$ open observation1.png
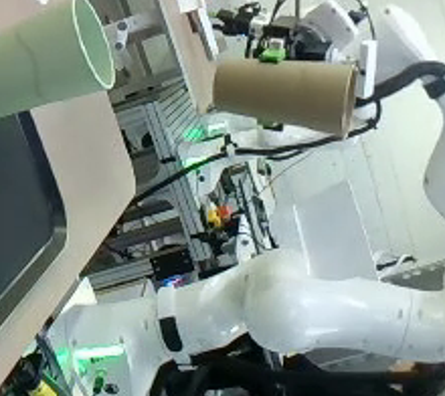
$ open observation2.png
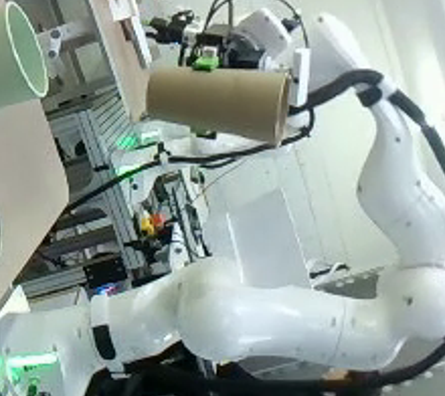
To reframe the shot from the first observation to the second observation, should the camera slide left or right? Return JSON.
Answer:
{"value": "right"}
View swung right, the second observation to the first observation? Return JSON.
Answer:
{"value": "no"}
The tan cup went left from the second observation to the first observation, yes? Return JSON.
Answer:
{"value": "no"}
